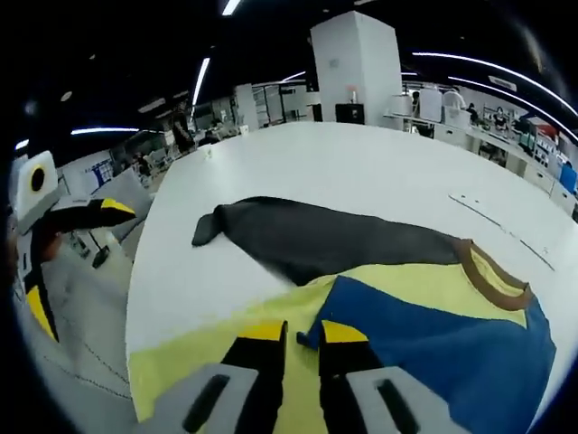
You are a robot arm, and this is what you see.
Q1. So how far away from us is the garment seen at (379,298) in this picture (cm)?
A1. 14.3 cm

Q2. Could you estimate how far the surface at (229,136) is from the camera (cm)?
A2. 466.0 cm

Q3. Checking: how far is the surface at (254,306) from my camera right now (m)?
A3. 0.177 m

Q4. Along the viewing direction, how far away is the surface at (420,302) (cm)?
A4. 14.0 cm

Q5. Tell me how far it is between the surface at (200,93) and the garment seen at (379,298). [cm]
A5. 668.6 cm

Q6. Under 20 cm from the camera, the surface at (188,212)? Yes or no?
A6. no

